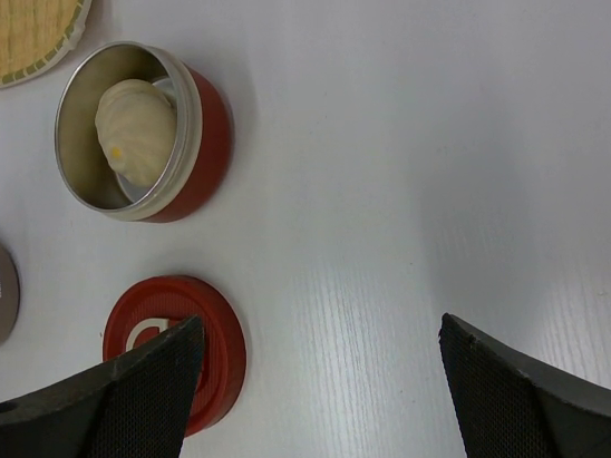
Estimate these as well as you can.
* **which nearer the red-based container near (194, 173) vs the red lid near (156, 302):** The red-based container.
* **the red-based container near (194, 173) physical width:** 4.8 inches.
